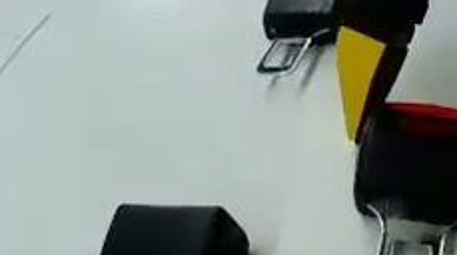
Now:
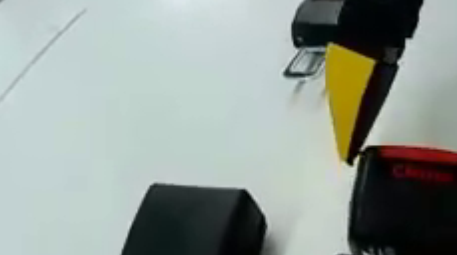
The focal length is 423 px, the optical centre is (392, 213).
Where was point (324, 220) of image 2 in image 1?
[310, 227]
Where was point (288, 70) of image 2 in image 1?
[262, 65]
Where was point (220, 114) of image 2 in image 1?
[192, 117]
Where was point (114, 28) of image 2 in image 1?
[80, 32]
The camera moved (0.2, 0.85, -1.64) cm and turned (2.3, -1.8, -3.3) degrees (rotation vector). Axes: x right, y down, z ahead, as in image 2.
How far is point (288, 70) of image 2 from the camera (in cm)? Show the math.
Same point in image 1: (262, 65)
Lens distortion: too large to triangulate
Depth by eye ≈ 24.5 cm
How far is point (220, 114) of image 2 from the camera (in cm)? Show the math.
Same point in image 1: (192, 117)
Lens distortion: too large to triangulate
Depth by eye ≈ 22.6 cm
